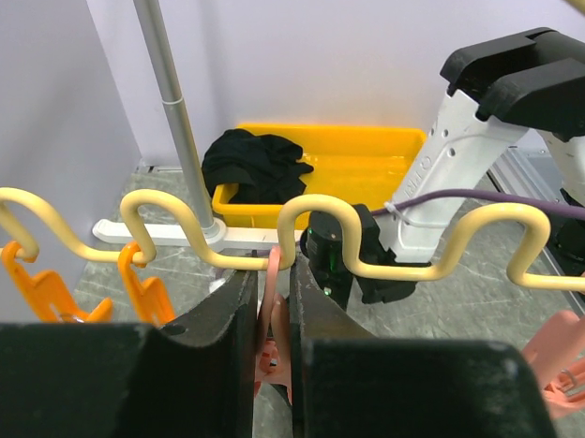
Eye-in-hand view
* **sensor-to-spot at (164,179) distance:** 71.7 cm
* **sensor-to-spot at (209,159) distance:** 64.3 cm
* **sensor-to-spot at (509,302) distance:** 50.8 cm
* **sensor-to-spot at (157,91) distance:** 68.3 cm
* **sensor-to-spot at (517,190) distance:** 67.8 cm
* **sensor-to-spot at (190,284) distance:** 53.5 cm
